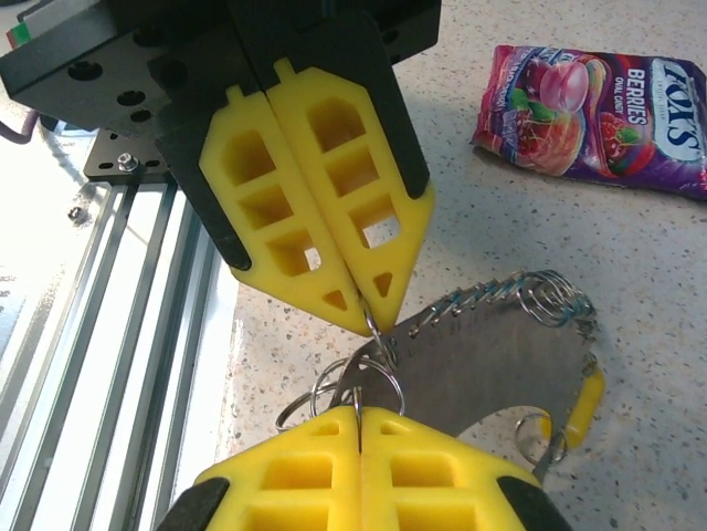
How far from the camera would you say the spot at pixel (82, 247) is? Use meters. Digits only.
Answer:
0.286
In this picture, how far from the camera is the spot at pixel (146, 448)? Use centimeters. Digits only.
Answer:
22.4
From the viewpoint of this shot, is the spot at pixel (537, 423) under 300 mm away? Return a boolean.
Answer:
true
